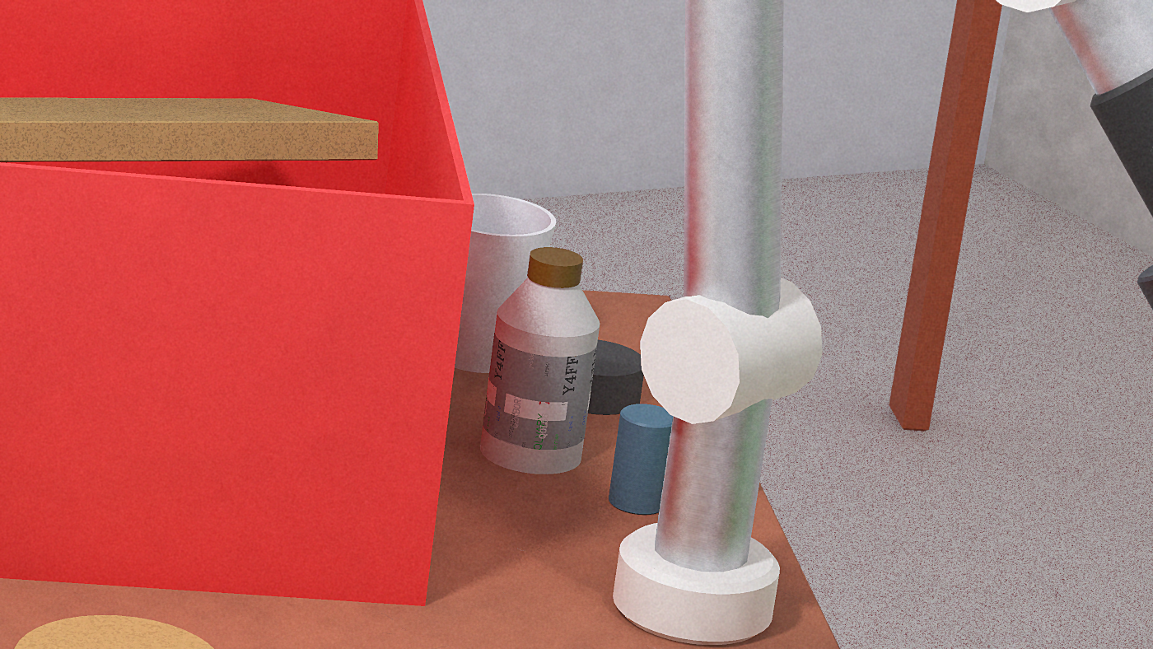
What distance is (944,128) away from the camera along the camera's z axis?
4.409 meters

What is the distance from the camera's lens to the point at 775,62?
1.844m

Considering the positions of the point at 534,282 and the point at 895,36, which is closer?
the point at 534,282

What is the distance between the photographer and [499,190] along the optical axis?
511.3 cm

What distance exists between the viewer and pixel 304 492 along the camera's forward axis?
1883 millimetres

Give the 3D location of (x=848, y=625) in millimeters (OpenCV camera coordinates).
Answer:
(290, 321, 3966)

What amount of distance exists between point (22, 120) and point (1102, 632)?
232.2 cm

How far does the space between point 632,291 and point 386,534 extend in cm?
296.1

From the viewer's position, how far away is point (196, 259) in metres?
1.831

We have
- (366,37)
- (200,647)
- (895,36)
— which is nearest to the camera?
(200,647)

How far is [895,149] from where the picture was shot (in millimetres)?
5458

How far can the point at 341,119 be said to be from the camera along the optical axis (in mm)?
2012

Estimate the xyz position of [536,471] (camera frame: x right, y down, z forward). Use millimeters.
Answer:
(-22, 83, 2093)

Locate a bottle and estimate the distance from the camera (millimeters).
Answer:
(541,369), 2071 millimeters

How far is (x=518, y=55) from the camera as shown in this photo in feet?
16.556

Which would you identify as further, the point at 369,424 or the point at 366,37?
the point at 366,37

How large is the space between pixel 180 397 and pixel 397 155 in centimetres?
37.3

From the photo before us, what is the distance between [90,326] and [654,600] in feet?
1.053
